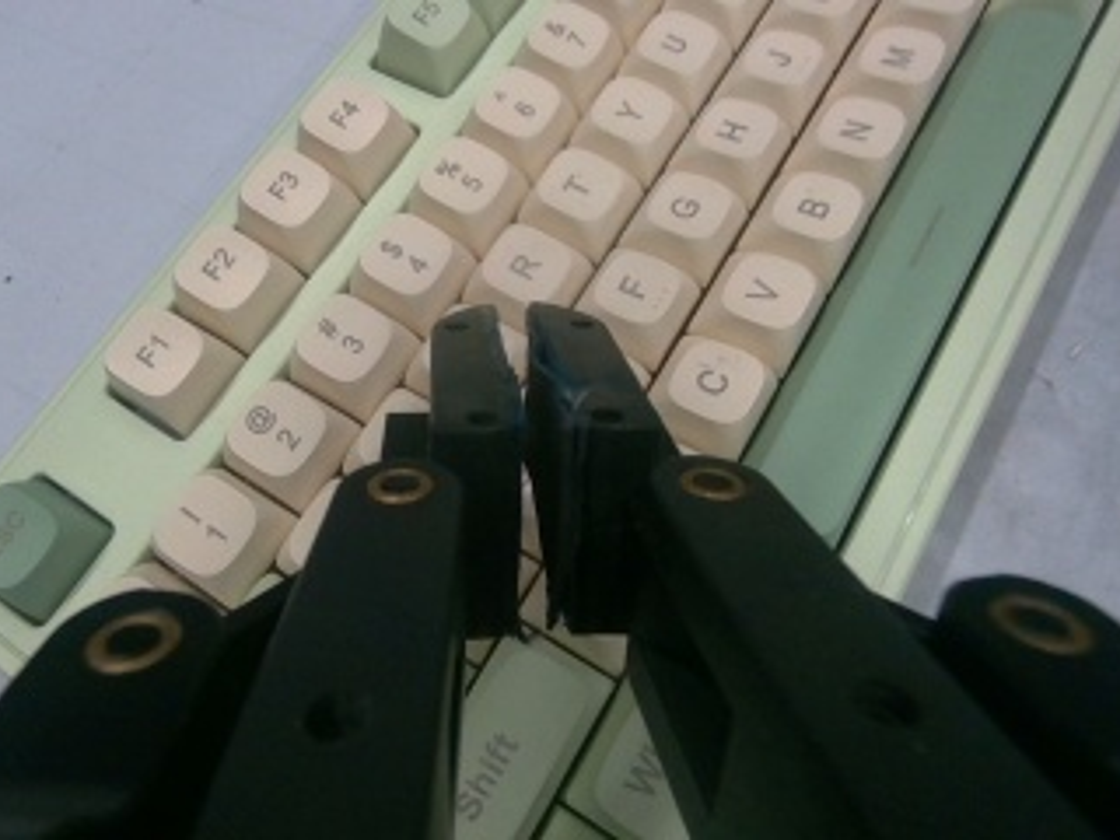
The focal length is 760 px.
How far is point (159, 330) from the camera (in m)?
0.13
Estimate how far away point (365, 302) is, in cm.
13.6
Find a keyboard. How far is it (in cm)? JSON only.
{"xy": [778, 180], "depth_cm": 13.7}
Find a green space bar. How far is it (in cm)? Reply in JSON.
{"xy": [845, 393], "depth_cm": 11.8}
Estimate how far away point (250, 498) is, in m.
0.12
